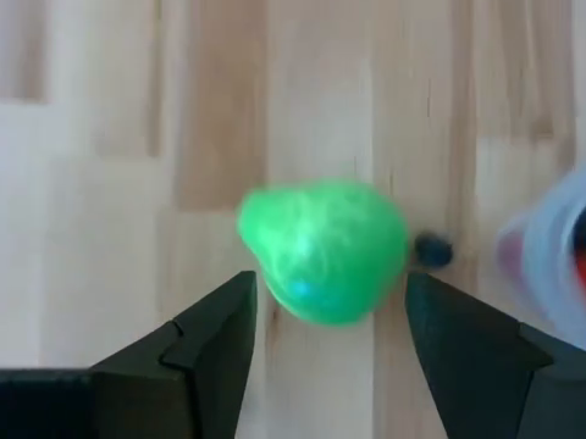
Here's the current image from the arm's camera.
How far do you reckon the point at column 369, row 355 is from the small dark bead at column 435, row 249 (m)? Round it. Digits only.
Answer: 0.05
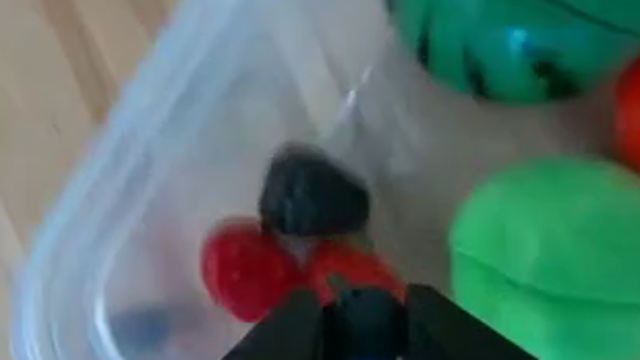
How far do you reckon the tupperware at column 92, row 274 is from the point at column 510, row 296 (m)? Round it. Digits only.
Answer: 0.11
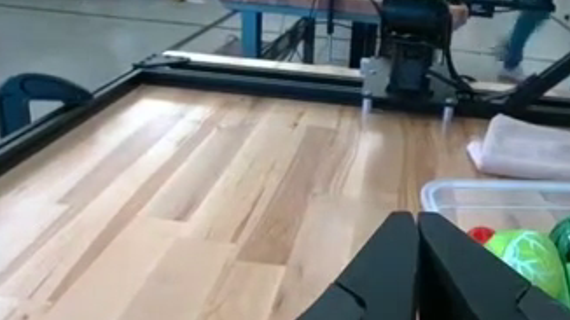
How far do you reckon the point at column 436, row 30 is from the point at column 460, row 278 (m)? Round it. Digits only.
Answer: 0.67
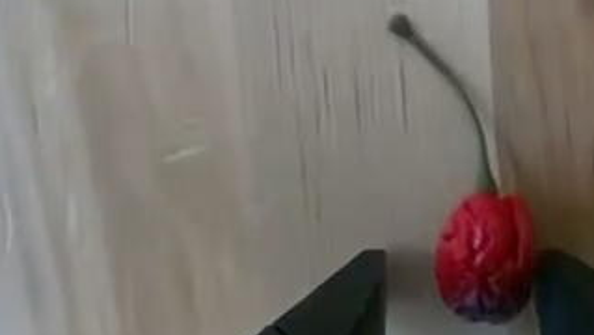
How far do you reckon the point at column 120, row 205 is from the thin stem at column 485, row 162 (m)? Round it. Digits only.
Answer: 0.07
